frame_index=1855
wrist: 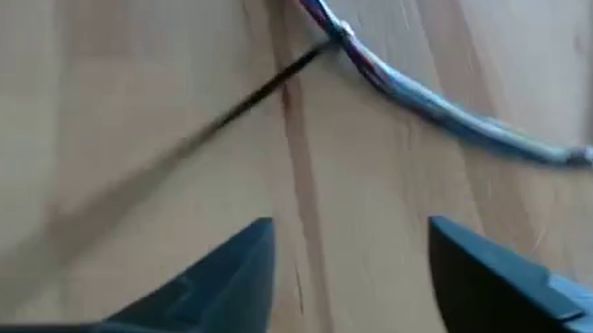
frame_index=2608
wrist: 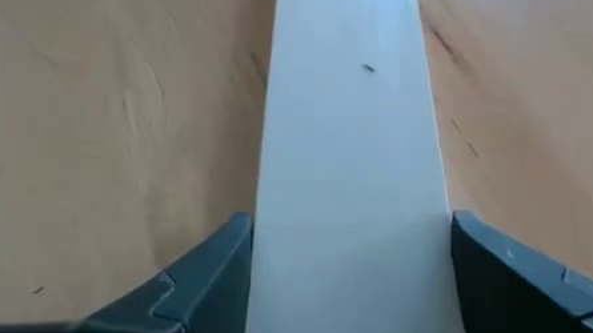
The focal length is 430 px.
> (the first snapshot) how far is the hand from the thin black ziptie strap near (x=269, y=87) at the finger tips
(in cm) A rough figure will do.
11 cm
